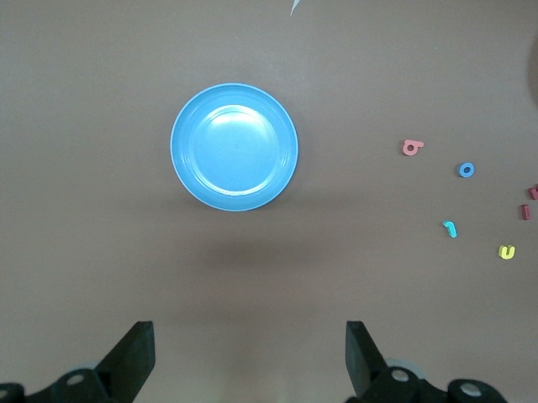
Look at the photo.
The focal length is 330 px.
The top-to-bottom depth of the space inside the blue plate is 1.7 cm.
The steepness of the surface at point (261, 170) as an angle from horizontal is 3 degrees.
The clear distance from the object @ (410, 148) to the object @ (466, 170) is 7.7 cm.
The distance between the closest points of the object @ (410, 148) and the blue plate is 17.4 cm.
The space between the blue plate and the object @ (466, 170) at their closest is 27.6 cm.
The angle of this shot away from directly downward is 12 degrees.
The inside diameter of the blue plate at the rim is 18.4 cm.
